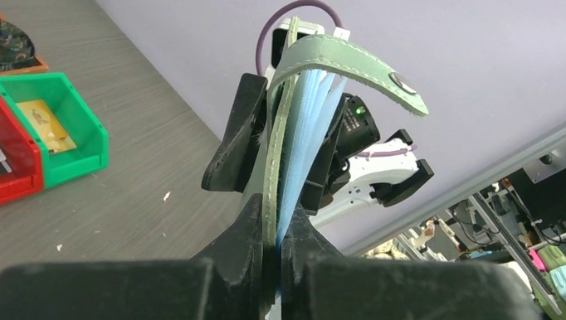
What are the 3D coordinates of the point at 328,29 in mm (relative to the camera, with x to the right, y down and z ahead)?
(103, -297, 811)

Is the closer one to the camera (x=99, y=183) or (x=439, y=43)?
(x=99, y=183)

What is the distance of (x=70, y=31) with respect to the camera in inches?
31.89

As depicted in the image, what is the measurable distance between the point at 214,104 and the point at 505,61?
27.00 inches

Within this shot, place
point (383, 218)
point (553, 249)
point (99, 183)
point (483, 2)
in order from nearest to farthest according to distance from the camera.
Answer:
point (99, 183)
point (483, 2)
point (383, 218)
point (553, 249)

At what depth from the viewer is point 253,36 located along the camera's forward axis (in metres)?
0.872

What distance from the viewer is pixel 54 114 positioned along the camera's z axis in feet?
2.092

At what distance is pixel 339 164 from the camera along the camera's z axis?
1.326 ft

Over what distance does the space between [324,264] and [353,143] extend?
34.6 centimetres

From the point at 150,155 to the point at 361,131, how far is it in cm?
54.1

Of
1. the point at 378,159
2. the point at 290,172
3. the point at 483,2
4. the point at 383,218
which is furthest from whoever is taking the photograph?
the point at 383,218

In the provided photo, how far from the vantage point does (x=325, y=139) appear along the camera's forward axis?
10.95 inches

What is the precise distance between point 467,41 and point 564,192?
447mm

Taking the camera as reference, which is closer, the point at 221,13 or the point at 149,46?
the point at 221,13

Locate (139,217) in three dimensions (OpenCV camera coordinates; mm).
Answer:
(-267, 107, 661)

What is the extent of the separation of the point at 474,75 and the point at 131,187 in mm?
739

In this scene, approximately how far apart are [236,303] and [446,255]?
1.699 m

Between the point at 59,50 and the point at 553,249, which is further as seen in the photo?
the point at 553,249

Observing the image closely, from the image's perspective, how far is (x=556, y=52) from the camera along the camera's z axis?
70.2 cm

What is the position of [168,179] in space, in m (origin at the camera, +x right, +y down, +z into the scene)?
(-0.244, 0.042, 0.765)

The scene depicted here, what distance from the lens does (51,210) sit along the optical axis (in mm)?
555

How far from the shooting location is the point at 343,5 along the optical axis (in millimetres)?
786

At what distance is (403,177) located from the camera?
581 millimetres
